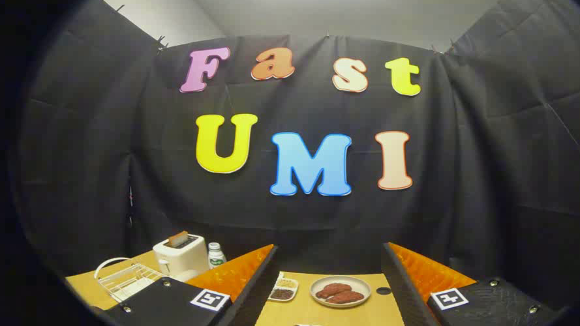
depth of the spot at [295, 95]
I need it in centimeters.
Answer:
94.7 cm.
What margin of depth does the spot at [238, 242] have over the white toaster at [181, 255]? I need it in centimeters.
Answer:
34.5 cm.
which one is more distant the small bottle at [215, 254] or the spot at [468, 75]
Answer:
The spot at [468, 75].
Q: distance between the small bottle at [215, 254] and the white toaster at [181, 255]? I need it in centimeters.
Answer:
11.5 cm.
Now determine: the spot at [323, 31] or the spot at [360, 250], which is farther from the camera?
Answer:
The spot at [323, 31].
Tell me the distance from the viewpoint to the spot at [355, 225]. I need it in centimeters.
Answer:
81.7 cm.
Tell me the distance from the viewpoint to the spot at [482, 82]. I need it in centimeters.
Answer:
60.5 cm.
